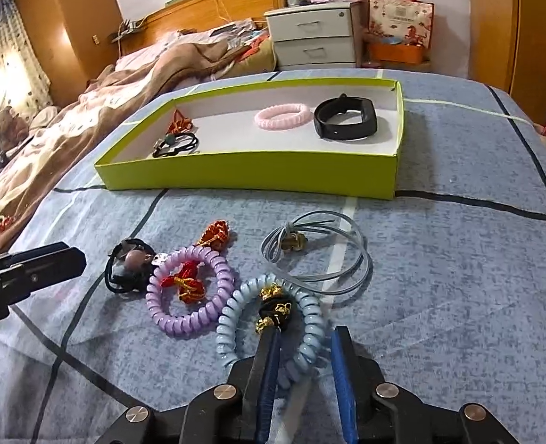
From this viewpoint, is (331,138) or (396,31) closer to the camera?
(331,138)

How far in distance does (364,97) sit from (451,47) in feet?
5.208

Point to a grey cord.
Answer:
(324, 254)

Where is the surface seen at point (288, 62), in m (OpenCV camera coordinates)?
(0.057, -0.788, 1.270)

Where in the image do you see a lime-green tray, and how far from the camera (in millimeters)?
(253,173), 192 millimeters

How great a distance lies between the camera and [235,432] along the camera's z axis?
0.056 metres

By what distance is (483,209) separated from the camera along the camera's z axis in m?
0.146

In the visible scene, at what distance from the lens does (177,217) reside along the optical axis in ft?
0.662

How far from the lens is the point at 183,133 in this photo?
0.295 meters

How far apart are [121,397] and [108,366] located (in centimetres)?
2.2

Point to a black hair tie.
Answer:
(128, 268)

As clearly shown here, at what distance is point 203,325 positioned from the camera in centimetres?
13.5

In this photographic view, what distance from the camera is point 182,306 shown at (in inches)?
5.83

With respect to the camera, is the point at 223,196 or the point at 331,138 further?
the point at 331,138

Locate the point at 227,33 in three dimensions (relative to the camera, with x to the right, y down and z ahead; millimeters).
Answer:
(-269, -1042, 1339)

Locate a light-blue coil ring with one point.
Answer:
[312, 326]

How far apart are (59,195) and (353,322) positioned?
0.386 metres

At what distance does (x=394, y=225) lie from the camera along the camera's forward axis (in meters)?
0.154

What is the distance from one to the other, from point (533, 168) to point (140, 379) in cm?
30.8

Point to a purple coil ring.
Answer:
[189, 289]

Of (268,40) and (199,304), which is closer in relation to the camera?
(199,304)

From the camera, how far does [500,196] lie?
15.1 centimetres
